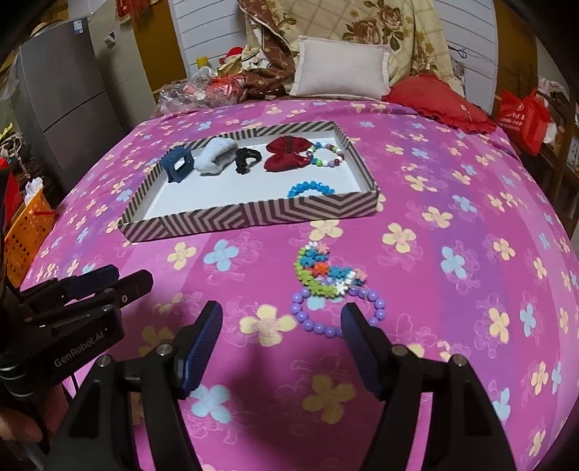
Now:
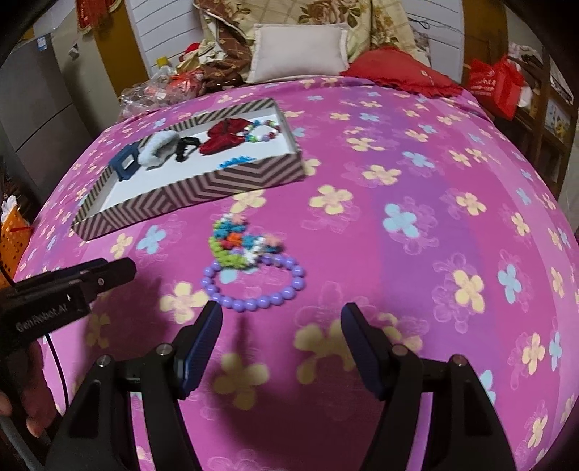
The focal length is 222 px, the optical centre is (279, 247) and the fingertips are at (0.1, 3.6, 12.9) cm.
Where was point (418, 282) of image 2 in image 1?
[464, 316]
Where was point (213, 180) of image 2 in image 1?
[296, 206]
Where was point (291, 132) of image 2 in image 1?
[365, 167]
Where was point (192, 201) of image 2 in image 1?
[268, 221]
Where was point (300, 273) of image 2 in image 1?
[382, 305]
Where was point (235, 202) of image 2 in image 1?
[313, 229]
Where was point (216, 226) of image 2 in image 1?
[302, 254]
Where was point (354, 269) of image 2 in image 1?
[420, 303]
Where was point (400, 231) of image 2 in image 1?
[453, 272]
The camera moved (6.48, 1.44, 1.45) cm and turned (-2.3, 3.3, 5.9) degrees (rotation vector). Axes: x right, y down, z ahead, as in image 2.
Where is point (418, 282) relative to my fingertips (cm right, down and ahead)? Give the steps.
Same point in image 1: (464, 316)
Lens distortion: too large to triangulate
Depth by eye: about 14.2 cm
Right of the camera: about 10.4 cm
Down from the camera: about 2.6 cm
Offset = (right, down, depth) - fingertips = (10.4, 2.6, 14.2) - (0.1, 3.6, 12.9) = (10.3, -1.0, 1.3) cm
Would the fingertips close on that exact spot? no
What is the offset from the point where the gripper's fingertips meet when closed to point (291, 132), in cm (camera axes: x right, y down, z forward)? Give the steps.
Same point in image 1: (365, 167)
Lens distortion: too large to triangulate
Depth by eye: about 22.4 cm
Right of the camera: about 1.4 cm
Down from the camera: about -12.9 cm
Offset = (right, down, depth) - fingertips = (1.4, -12.9, 22.4) - (0.1, 3.6, 12.9) = (1.3, -16.5, 9.5) cm
Would the fingertips close on that exact spot? no
